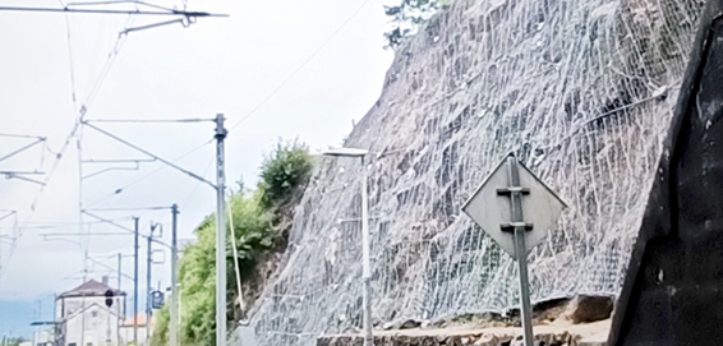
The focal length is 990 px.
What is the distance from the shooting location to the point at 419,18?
32.2m

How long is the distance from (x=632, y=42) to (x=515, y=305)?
429 cm

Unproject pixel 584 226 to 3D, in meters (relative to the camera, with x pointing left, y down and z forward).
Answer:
(-2.91, 0.71, 13.38)

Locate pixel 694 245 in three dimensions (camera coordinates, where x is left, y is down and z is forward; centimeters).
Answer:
(-207, 46, 645)

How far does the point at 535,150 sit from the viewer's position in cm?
1595

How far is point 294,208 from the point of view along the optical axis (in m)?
31.6

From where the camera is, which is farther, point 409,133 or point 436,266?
point 409,133

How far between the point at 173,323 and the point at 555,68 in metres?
19.1

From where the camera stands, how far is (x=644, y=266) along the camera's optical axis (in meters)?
7.03

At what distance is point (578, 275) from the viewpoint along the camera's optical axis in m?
12.4

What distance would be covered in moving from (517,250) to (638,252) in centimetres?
146

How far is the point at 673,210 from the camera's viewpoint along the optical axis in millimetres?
6688

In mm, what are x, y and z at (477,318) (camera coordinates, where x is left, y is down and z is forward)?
(-1601, 2039, 13982)

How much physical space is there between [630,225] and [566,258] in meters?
1.45

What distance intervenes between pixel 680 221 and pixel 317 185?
878 inches

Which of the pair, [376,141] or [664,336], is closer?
[664,336]

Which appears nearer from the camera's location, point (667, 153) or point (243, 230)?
point (667, 153)

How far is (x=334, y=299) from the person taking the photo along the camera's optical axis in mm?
21475

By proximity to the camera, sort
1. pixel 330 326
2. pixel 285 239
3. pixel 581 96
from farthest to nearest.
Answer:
pixel 285 239, pixel 330 326, pixel 581 96

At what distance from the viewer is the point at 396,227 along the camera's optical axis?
2050 centimetres

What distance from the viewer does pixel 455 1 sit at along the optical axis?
2406 centimetres

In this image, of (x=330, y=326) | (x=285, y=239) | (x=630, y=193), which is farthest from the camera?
(x=285, y=239)

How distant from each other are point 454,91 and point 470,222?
18.9 ft
